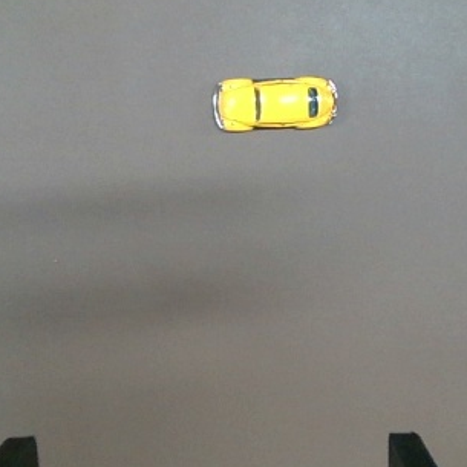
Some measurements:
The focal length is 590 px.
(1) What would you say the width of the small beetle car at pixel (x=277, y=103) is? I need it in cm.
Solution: 4.1
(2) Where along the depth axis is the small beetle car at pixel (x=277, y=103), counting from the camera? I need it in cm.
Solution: 51.7
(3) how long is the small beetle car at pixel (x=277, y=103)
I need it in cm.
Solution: 11.0
